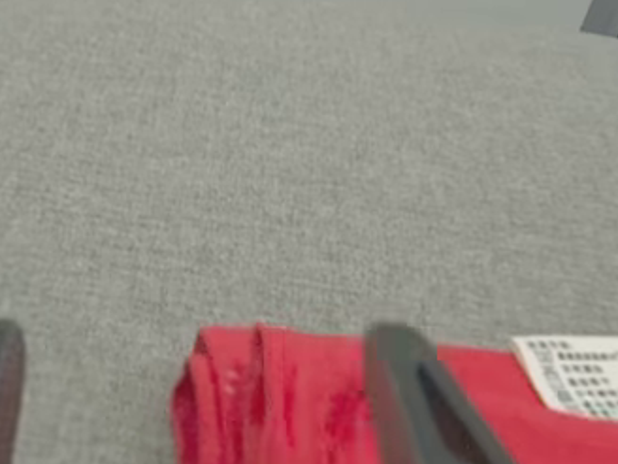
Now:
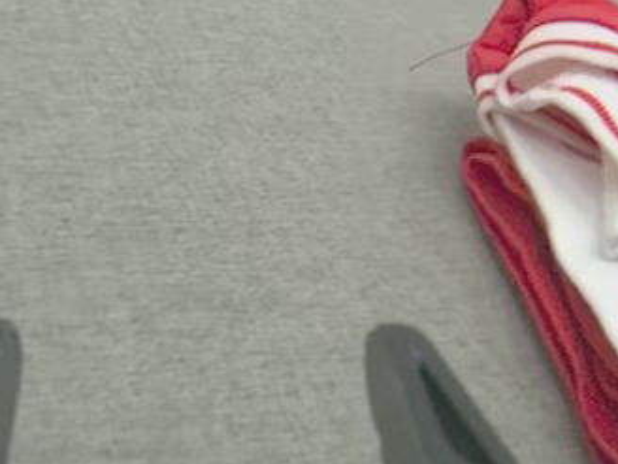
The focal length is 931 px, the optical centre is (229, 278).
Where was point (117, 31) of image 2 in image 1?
out of view
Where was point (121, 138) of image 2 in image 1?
out of view
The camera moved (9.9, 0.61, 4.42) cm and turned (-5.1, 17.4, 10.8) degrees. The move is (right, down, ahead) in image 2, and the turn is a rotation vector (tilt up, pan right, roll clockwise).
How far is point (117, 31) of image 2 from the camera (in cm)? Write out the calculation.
In image 1: out of view, so can't triangulate
Depth by eye ≈ 23.6 cm
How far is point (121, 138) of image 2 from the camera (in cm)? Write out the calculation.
In image 1: out of view, so can't triangulate
Depth by eye ≈ 20.0 cm
